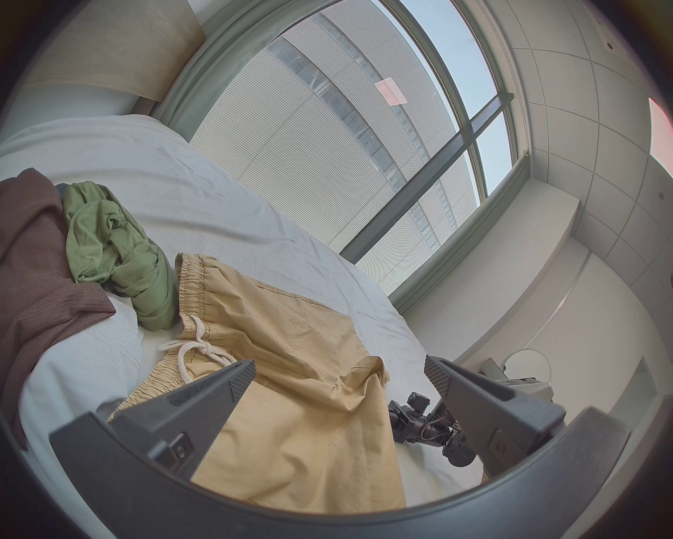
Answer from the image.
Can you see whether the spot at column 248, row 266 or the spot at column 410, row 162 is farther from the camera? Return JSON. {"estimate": "spot at column 410, row 162"}
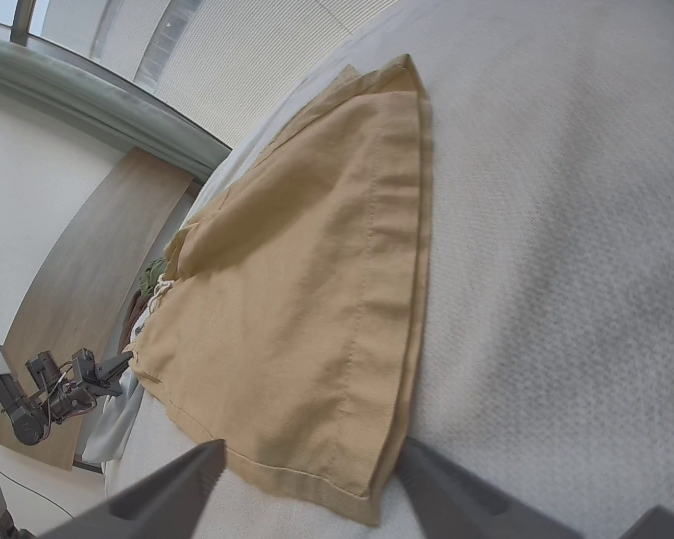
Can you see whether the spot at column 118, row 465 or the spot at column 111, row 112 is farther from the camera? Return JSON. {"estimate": "spot at column 111, row 112"}
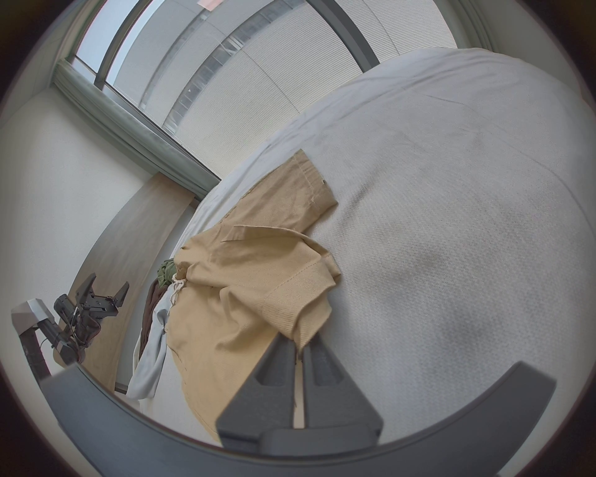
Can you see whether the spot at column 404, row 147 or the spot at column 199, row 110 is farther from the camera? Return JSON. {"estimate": "spot at column 199, row 110"}
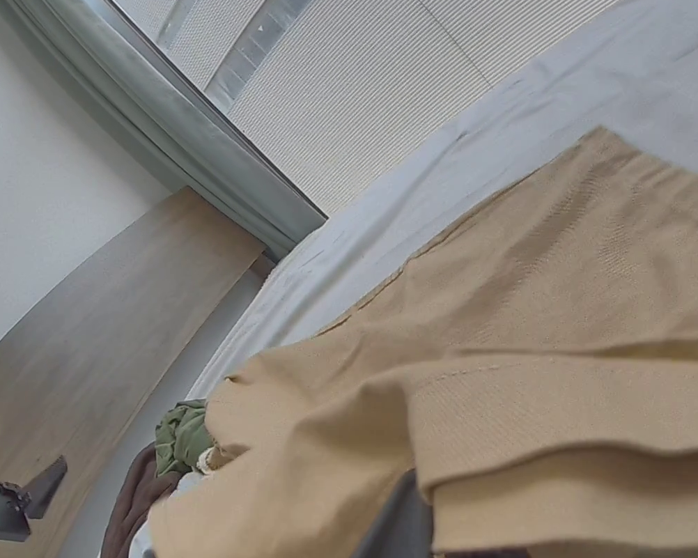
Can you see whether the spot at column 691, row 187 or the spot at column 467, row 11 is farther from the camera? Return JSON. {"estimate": "spot at column 467, row 11"}
